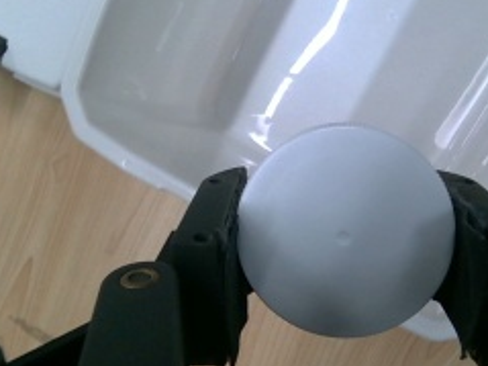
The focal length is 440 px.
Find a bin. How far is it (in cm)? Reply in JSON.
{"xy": [197, 46], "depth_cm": 25.4}
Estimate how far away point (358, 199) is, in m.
0.088
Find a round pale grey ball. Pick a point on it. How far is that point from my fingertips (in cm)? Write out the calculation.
Where the fingertips would meet: pixel (329, 228), depth ≈ 11.4 cm
Round pale grey ball: pixel (339, 246), depth ≈ 8.8 cm
Ahead = object depth − fingertip depth = 8.8 − 11.4 = -2.6 cm
Right of the fingertips ≈ 0.0 cm
Down from the fingertips ≈ 0.2 cm
Distance = √(ahead² + right² + down²) = √((-2.6)² + 0.0² + 0.2²) = 2.6 cm
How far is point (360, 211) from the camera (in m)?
0.088
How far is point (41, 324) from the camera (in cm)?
33.2
